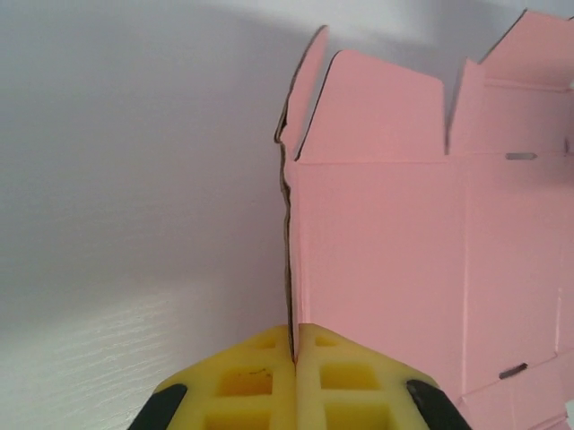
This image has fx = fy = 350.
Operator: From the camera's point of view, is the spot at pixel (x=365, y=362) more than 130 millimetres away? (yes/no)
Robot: no
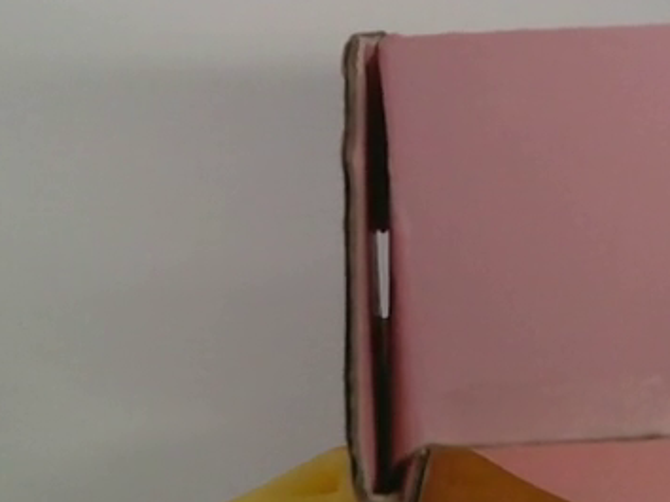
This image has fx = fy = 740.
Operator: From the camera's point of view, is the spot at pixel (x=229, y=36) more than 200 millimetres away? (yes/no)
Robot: yes
